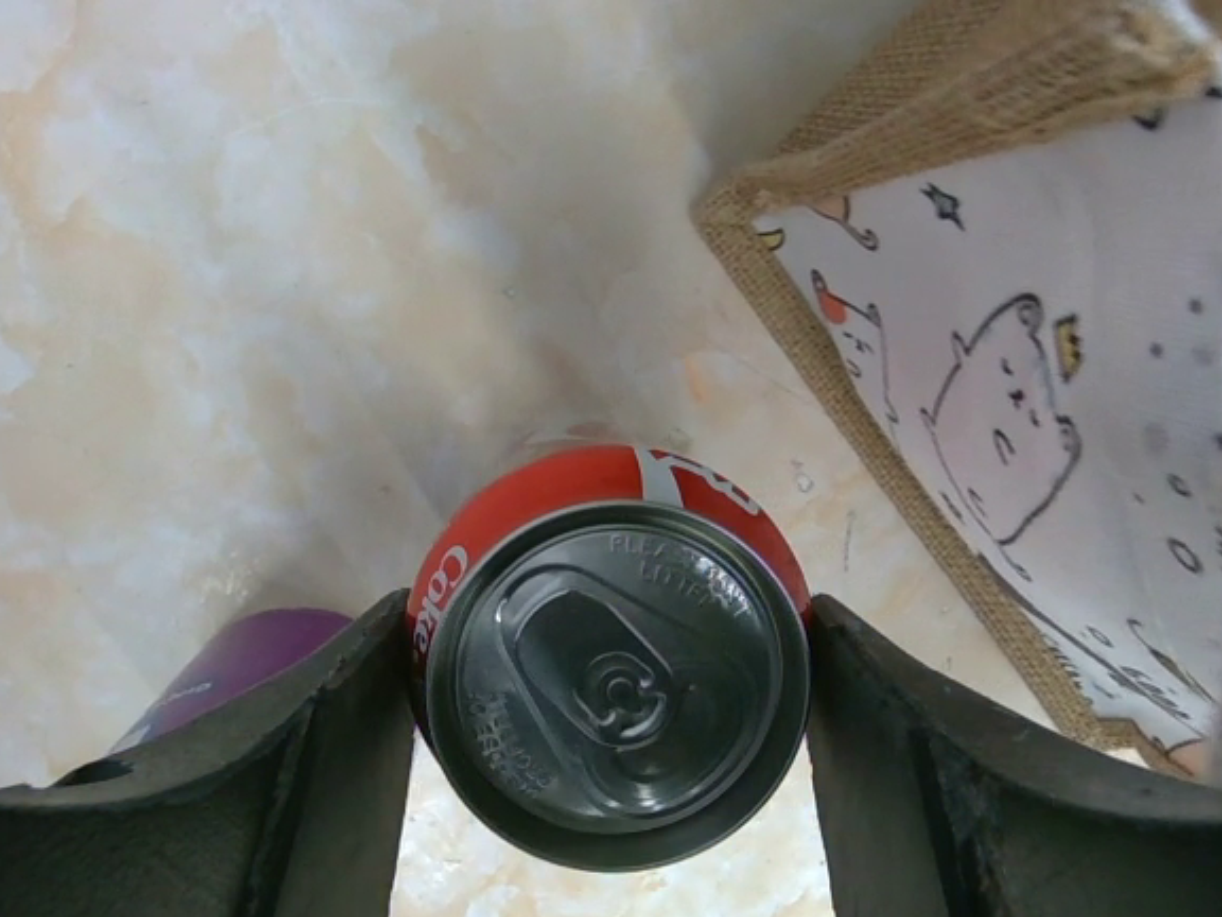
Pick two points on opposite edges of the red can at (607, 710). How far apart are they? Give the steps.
True size ≈ 6.4 cm
Edges: (607, 446), (607, 869)
Size in the image = 869 - 446 = 423 px
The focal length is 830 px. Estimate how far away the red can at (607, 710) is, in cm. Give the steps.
Distance = focal length × true size / size in the image = 830 × 6.4 / 423 = 12.6 cm
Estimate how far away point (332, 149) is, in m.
0.209
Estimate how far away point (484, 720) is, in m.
0.119
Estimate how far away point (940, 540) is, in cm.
24.9
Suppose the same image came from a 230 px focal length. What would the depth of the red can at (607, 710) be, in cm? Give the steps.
Distance = focal length × true size / size in the image = 230 × 6.4 / 423 = 3.5 cm
